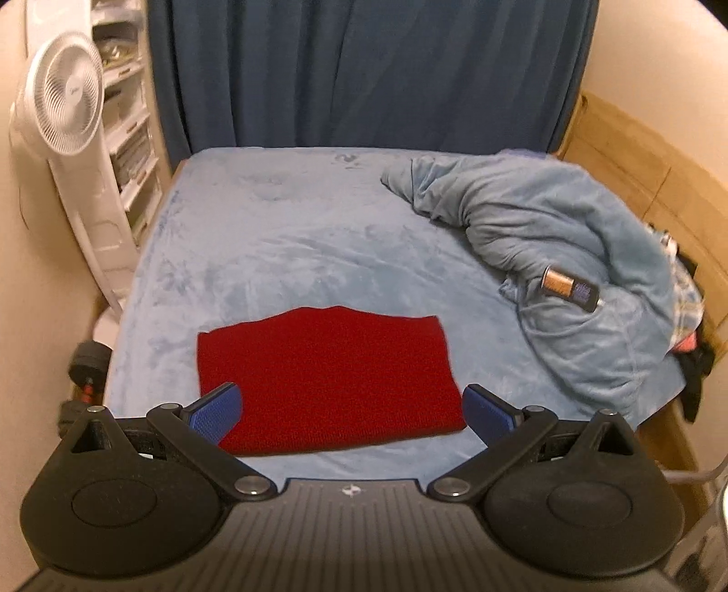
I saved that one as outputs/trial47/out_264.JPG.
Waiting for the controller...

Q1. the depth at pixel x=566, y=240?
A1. 78.8 cm

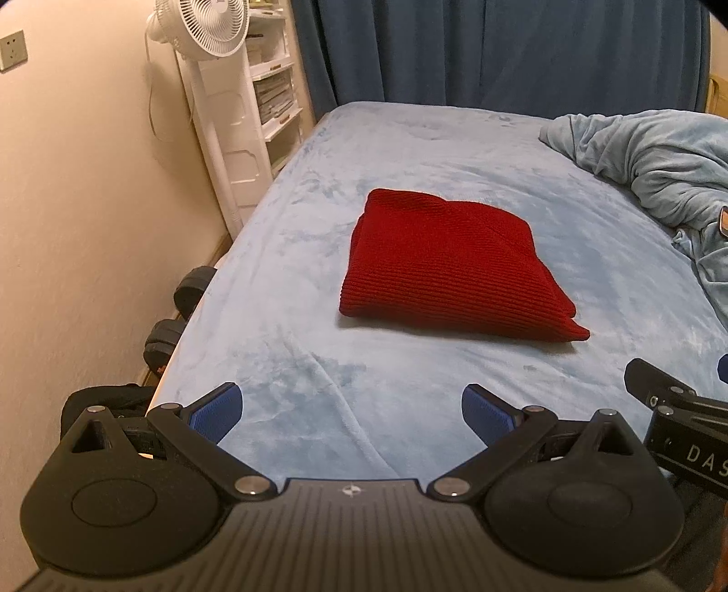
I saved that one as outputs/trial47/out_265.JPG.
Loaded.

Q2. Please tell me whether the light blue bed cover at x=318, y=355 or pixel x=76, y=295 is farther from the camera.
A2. Pixel x=76, y=295

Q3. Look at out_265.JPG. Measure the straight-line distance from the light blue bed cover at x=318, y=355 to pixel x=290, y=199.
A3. 42.9 cm

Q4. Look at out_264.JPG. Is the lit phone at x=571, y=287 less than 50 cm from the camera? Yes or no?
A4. No

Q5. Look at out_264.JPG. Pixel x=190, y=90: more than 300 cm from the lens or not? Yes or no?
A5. No

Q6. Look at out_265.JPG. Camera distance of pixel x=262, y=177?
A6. 116.5 cm

